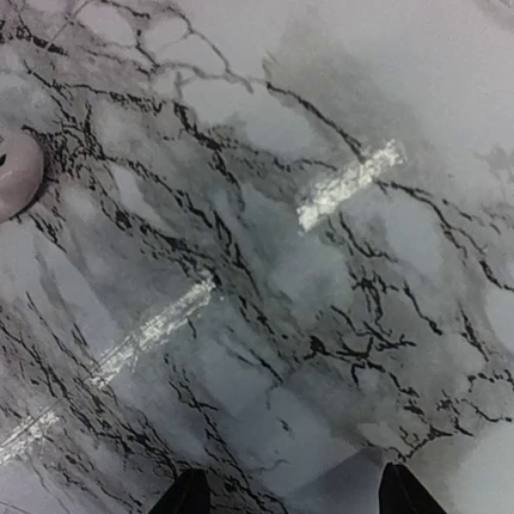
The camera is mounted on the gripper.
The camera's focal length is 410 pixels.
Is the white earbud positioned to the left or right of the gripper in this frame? Left.
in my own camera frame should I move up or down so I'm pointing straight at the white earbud Up.
